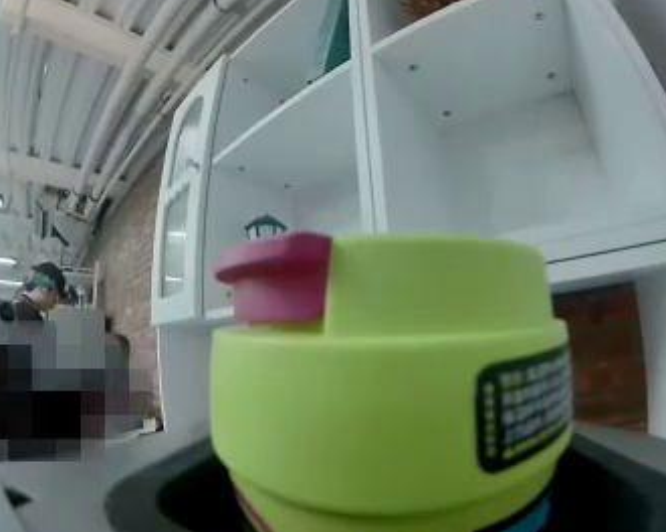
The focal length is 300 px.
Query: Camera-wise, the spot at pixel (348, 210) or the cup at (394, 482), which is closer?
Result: cup at (394, 482)
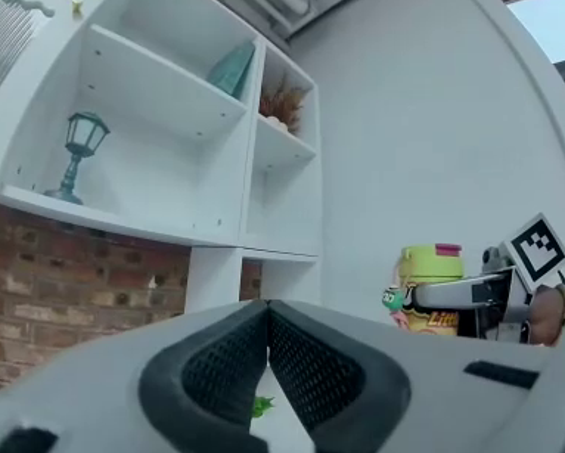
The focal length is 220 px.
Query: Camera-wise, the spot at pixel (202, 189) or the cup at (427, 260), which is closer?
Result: cup at (427, 260)
